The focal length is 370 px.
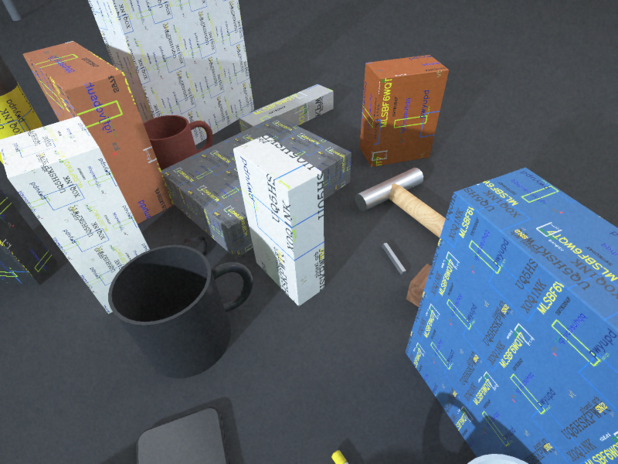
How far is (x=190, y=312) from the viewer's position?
31.5cm

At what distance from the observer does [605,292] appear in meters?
0.178

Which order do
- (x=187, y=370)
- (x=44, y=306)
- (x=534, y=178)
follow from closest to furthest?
1. (x=534, y=178)
2. (x=187, y=370)
3. (x=44, y=306)

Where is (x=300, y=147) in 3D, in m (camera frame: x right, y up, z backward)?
(-0.012, 0.128, -0.563)

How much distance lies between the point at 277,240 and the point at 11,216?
0.306 m

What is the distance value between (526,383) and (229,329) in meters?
0.279

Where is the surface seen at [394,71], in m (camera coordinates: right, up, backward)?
(0.121, 0.227, -0.528)

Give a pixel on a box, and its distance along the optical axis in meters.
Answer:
[75, 199], 0.335 meters

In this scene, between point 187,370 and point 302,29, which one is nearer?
point 187,370

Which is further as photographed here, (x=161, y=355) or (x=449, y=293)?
(x=161, y=355)

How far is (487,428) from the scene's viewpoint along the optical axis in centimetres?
28.4

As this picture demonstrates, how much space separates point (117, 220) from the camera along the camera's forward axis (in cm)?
37.0

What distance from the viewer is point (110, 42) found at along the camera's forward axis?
1.760 feet

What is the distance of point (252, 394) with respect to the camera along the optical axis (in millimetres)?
358

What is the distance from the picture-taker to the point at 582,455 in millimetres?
205

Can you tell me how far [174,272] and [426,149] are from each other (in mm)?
443

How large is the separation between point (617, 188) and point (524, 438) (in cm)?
48.7

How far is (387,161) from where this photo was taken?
2.017ft
